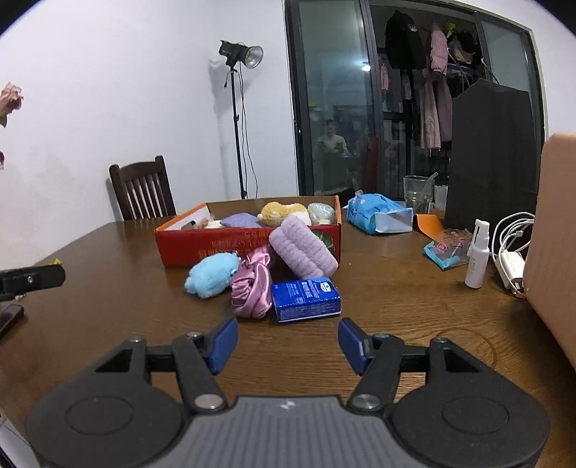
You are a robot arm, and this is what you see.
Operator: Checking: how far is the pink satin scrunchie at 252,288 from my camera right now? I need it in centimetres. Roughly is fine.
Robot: 31
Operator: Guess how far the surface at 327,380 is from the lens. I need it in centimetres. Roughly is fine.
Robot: 22
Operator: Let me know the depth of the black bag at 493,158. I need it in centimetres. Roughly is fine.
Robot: 34
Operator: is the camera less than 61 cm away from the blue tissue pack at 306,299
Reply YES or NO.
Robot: YES
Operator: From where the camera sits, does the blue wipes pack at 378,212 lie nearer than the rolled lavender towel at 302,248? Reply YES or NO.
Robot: NO
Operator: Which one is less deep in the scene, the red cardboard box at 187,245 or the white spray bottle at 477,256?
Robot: white spray bottle
